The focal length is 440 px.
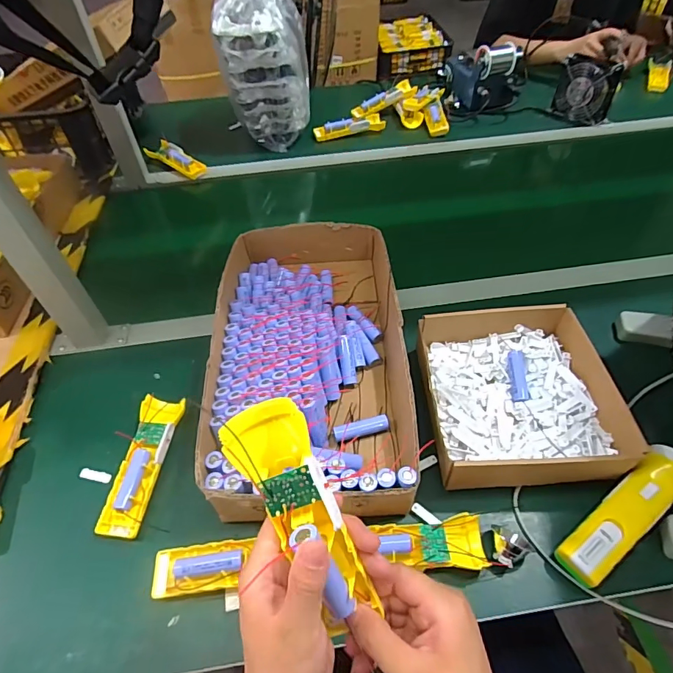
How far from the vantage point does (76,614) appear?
1.408ft

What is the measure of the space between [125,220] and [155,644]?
32.80 inches

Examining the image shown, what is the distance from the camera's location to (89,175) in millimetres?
939

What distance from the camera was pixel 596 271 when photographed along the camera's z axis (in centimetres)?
71.3

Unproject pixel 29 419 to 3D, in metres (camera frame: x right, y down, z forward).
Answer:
(-0.392, 0.106, 0.562)

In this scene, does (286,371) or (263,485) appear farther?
(286,371)

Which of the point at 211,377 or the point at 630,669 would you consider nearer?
the point at 211,377

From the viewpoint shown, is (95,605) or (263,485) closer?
(263,485)

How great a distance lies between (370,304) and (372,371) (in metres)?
0.119

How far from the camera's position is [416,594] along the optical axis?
0.288 m

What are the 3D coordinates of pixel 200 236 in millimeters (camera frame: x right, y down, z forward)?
(-337, -248, 1089)

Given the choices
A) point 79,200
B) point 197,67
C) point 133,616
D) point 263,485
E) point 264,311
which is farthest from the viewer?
point 197,67

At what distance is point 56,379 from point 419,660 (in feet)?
1.853

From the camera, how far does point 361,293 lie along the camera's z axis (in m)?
0.675

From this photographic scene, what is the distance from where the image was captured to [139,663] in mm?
405

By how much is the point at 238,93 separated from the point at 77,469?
2.595ft

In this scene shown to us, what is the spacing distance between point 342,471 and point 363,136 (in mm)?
870

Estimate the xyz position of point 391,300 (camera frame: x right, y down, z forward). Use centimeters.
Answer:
(7.5, -4.9, 59.6)

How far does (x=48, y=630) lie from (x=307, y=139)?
3.256 feet

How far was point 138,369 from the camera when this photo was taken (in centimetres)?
61.3

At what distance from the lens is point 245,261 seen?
69.8cm

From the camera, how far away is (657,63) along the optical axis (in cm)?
118.7

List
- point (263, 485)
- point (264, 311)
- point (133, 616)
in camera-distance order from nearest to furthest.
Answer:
point (263, 485) → point (133, 616) → point (264, 311)
